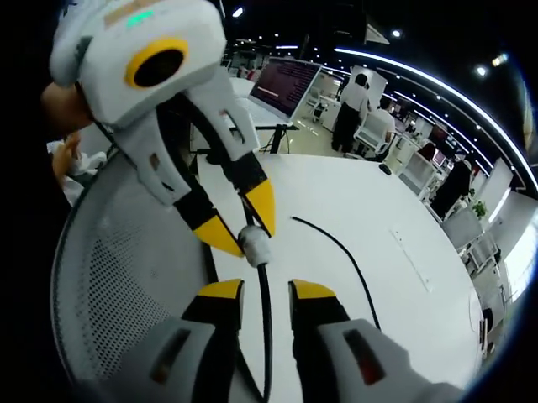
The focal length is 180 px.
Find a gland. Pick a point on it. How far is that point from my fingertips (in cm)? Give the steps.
Where the fingertips would meet: at (274, 284), depth ≈ 12.5 cm
Gland: at (255, 246), depth ≈ 12.4 cm
Ahead = object depth - fingertip depth = 12.4 - 12.5 = -0.1 cm
Right of the fingertips ≈ -1.4 cm
Down from the fingertips ≈ -3.1 cm
Distance = sqrt(ahead^2 + right^2 + down^2) = sqrt((-0.1)^2 + (-1.4)^2 + (-3.1)^2) = 3.4 cm
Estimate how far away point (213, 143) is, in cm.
11.0
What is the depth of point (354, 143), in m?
3.088
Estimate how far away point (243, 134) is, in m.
0.108
